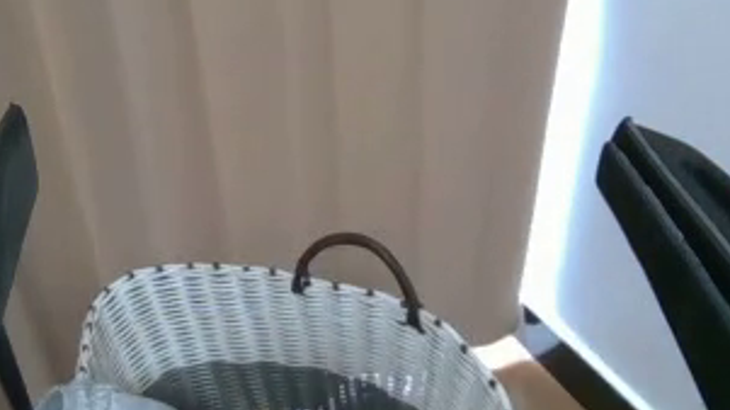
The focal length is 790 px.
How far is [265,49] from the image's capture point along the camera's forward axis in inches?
34.13

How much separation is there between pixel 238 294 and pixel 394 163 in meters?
0.277

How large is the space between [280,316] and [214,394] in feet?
0.495

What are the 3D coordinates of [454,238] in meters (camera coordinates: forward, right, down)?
(1.172, 0.128, 0.048)

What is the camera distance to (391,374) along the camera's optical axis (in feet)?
2.791

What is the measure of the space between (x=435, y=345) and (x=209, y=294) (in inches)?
11.34

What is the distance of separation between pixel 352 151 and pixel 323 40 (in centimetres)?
16.2

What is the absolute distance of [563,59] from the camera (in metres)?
1.063

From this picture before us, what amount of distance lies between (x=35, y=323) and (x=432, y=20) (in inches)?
23.74

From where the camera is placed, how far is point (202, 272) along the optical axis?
35.70 inches

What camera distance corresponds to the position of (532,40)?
103.9 cm

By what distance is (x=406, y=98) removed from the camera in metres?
0.995

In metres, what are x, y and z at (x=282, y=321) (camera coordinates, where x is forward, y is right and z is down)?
(0.920, -0.098, 0.136)

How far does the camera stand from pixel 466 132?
1070 mm

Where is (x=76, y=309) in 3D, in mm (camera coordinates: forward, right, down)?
(928, -353, 128)

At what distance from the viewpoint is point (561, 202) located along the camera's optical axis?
45.68 inches

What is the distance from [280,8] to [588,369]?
73.6 centimetres

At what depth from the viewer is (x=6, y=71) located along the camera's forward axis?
75.8 cm
